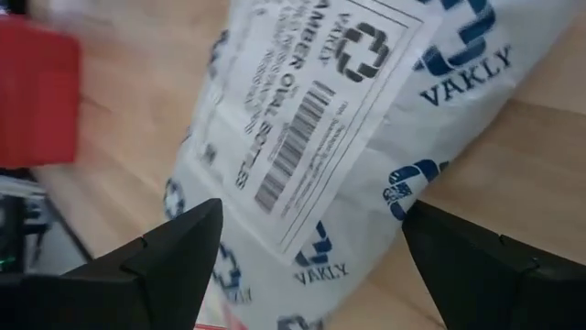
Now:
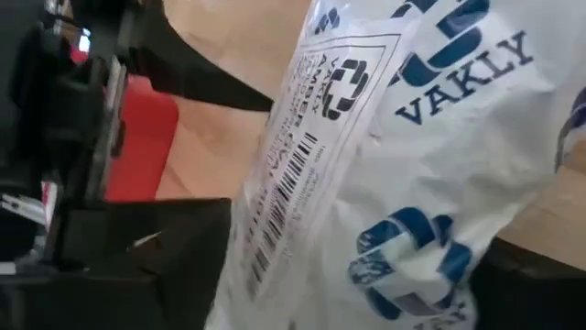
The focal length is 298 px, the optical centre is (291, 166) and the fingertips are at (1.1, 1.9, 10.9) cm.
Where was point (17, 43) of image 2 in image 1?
out of view
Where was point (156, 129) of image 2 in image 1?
[58, 63]
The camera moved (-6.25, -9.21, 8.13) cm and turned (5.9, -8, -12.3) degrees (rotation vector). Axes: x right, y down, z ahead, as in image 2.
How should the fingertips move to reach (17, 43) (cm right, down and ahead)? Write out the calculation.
Match in image 1: out of view, so can't triangulate
Depth ≈ 11.6 cm
Right of the camera = (x − centre x) × depth / focal length = (17 − 291) × 11.6 / 298 = -10.7 cm
Down from the camera = (y − centre y) × depth / focal length = (43 − 166) × 11.6 / 298 = -4.8 cm
From the fingertips = (right, down, depth) − fingertips = (-10.7, -4.8, 11.6) − (1.1, 1.9, 10.9) = (-11.8, -6.7, 0.7) cm
Between the fingers? no
